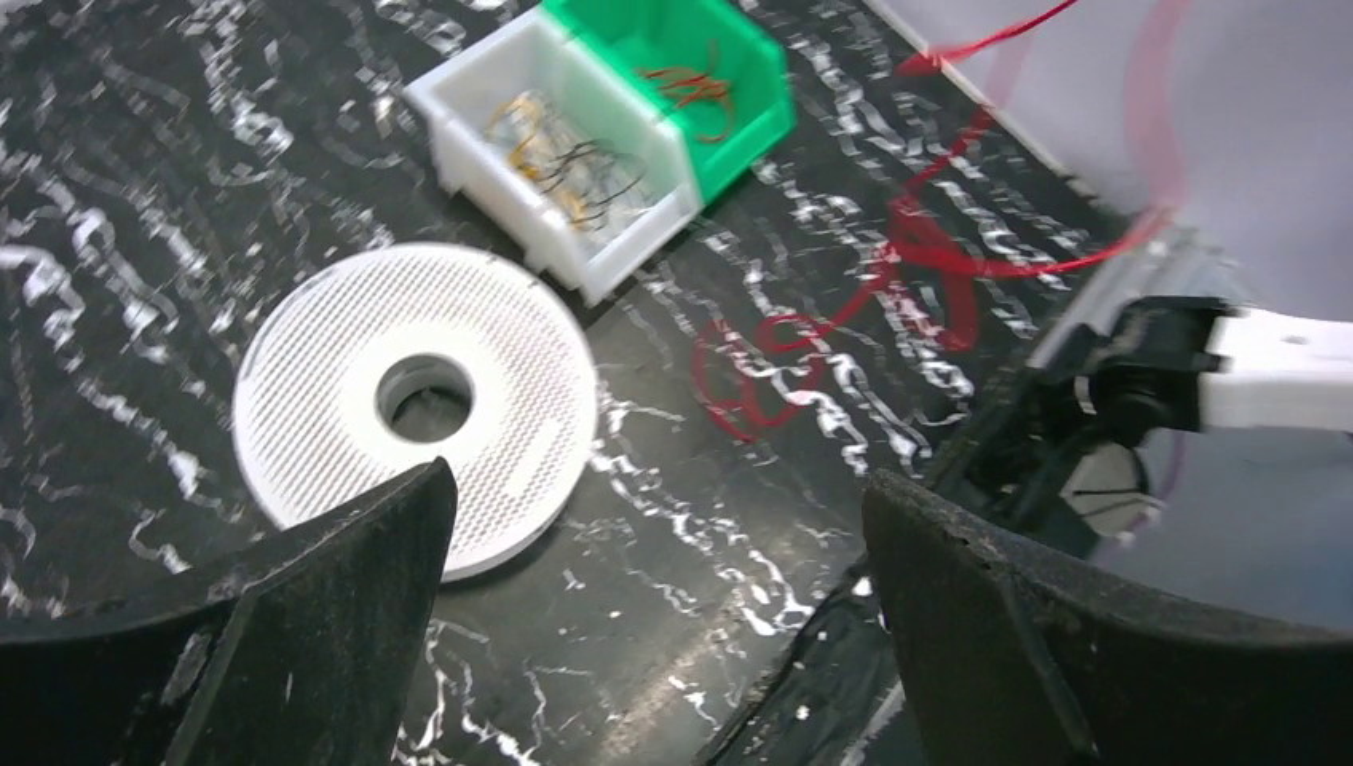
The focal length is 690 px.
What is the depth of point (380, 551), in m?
0.110
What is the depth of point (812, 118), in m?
0.616
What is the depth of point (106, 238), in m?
0.448
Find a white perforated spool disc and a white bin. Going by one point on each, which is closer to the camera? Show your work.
White perforated spool disc: at (439, 304), depth ≈ 41.4 cm
White bin: at (528, 56), depth ≈ 50.4 cm
Compare the depths: 41.4 < 50.4
Closer: white perforated spool disc
